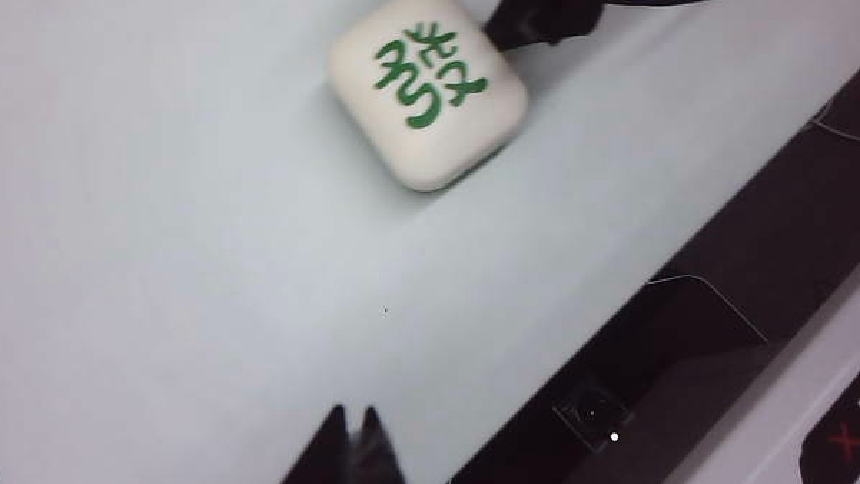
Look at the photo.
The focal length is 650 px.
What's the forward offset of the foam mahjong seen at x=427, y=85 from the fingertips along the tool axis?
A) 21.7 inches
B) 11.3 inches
B
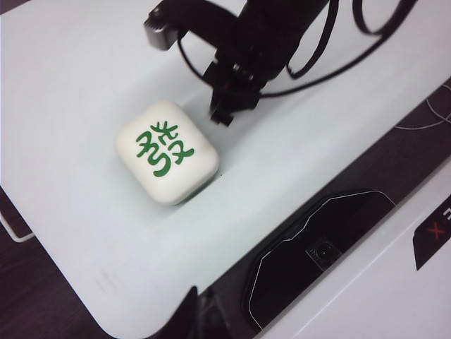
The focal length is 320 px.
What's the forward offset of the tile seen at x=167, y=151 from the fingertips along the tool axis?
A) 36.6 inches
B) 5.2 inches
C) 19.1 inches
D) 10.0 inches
D
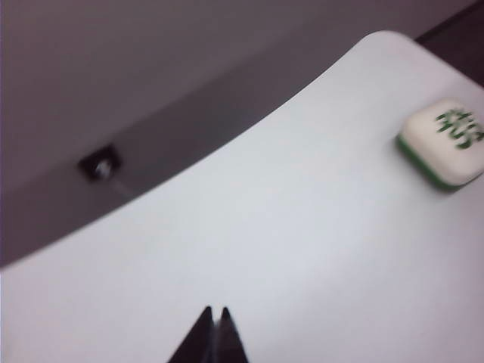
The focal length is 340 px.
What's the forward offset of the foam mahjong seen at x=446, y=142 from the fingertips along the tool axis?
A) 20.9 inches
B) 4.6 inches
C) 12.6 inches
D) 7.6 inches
C
